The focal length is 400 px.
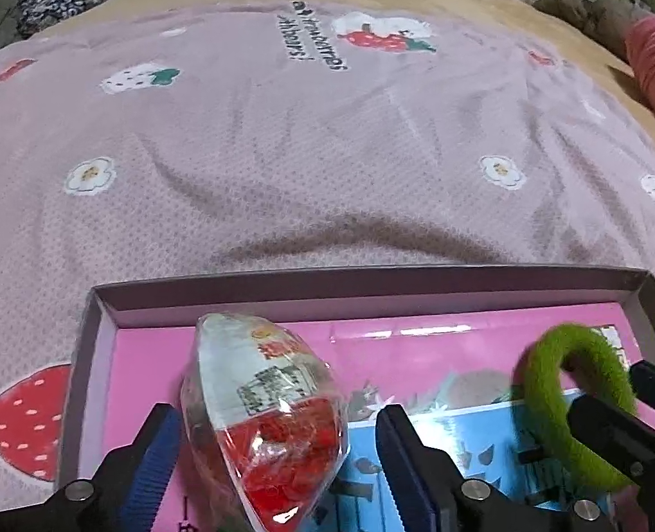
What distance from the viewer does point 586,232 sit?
228mm

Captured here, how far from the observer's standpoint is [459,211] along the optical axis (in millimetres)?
220

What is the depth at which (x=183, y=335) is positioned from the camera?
0.161 m

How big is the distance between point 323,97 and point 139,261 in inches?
7.50

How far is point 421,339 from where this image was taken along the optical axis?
0.569 feet

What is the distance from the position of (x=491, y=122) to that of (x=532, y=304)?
0.179m

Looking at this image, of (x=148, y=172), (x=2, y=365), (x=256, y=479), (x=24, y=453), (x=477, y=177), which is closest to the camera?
(x=256, y=479)

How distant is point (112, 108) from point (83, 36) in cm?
28.9

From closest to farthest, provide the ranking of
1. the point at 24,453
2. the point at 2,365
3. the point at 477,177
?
1. the point at 24,453
2. the point at 2,365
3. the point at 477,177

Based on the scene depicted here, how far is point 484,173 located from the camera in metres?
0.248

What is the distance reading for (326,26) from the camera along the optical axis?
425 millimetres

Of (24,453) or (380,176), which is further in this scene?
(380,176)

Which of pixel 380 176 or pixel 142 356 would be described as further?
pixel 380 176

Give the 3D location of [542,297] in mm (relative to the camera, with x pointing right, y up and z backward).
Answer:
(114, -13, -187)

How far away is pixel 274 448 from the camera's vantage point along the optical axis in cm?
9.6

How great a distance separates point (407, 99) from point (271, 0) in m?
0.355

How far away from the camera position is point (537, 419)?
144 mm

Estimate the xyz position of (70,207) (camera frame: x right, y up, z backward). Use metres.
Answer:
(-0.150, 0.038, -0.197)

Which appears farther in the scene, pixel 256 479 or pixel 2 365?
pixel 2 365

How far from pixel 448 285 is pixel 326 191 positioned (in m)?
0.084

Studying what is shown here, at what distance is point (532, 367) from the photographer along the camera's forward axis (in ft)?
0.512

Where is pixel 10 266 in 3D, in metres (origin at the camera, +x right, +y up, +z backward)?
(-0.175, 0.005, -0.170)
